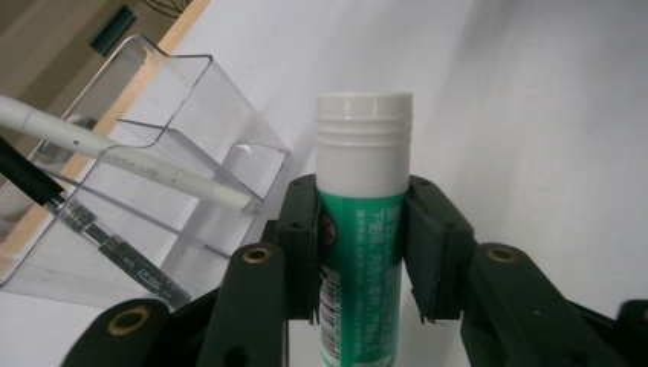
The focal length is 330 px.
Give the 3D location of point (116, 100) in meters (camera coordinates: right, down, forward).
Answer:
(-0.117, -0.047, 0.186)

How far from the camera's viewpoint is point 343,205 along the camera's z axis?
8.5 cm

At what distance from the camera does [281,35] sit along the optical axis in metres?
0.32

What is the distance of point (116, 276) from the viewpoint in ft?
0.48

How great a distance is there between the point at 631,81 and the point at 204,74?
0.699 feet

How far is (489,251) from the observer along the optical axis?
2.74 inches

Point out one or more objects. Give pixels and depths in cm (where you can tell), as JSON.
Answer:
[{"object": "clear plastic organizer", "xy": [144, 176]}, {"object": "green-and-white glue stick", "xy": [362, 222], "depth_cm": 8.4}]

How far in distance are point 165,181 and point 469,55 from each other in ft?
0.65

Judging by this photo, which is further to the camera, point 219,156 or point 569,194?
point 219,156

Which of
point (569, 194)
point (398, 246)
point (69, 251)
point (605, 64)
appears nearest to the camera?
point (398, 246)

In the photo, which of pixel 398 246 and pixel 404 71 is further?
pixel 404 71

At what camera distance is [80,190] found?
0.13 m

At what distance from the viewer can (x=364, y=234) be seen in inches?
3.32

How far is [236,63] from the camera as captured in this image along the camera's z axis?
12.78 inches

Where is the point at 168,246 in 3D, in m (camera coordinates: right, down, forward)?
(-0.077, 0.032, 0.166)

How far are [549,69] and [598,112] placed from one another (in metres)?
0.04

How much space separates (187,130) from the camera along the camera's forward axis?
0.16 metres

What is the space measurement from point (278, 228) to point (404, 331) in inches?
4.22
